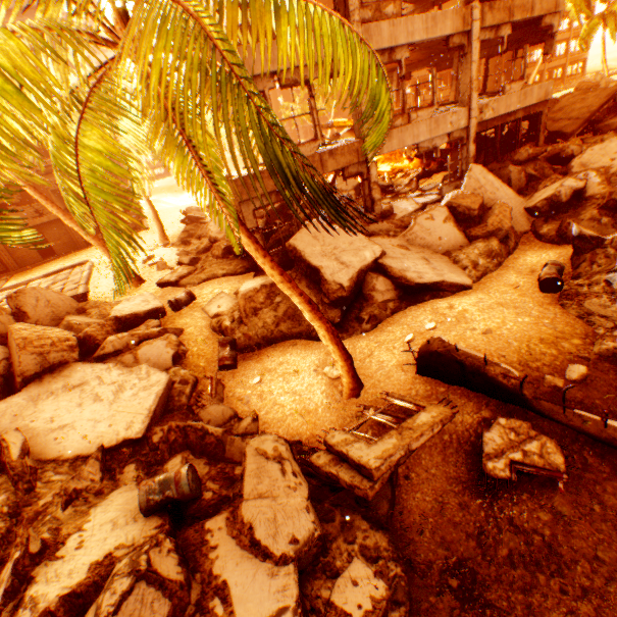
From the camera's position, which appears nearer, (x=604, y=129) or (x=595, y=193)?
(x=595, y=193)

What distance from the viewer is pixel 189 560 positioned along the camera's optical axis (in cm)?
480

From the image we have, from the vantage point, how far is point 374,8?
9.79 m

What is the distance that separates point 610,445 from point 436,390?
8.87 ft

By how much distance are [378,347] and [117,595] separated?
6322 millimetres

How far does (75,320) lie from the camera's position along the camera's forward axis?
1152 cm

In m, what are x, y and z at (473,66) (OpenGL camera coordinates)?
(6.09, 8.90, -11.88)

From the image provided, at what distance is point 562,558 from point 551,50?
18.9m

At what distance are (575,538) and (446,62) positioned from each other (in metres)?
22.5

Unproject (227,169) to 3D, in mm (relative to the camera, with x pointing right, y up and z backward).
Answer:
(-713, 1232, -2910)

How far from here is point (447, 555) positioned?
4.78 meters

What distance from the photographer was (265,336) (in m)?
9.85

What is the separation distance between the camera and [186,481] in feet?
17.3

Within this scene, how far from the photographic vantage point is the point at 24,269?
26.5m

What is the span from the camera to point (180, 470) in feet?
17.8

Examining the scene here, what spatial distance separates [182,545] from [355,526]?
2.66 metres

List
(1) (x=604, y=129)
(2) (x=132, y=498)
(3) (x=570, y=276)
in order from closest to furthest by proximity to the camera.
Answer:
(2) (x=132, y=498)
(3) (x=570, y=276)
(1) (x=604, y=129)

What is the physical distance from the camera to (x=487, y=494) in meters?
5.10

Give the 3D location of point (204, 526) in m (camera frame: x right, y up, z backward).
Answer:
(-1.62, -3.42, -5.15)

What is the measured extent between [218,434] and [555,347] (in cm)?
738

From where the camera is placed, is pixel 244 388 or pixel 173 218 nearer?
pixel 244 388

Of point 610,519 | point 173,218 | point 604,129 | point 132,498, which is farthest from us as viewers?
point 173,218

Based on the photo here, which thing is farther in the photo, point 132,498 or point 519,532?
point 132,498
